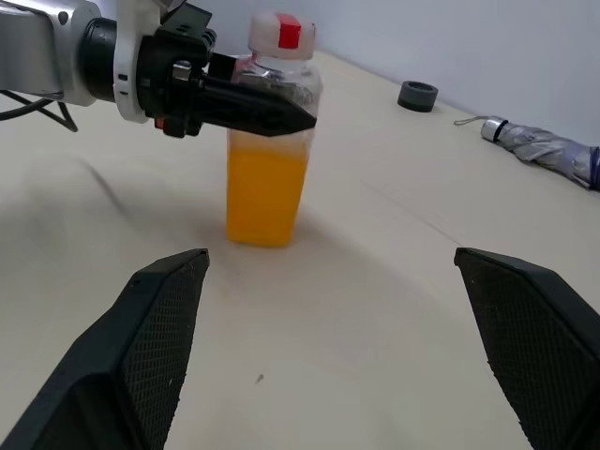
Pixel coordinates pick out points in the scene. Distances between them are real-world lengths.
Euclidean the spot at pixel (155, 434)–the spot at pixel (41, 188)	34.8 centimeters
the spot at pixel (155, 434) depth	6.6 centimeters
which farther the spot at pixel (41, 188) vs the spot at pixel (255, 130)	the spot at pixel (41, 188)
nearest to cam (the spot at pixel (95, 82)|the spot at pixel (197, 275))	the spot at pixel (197, 275)
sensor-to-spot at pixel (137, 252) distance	28.4 centimeters
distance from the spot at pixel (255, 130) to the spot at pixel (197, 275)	15.9 centimeters
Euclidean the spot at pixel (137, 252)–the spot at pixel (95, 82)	12.4 centimeters
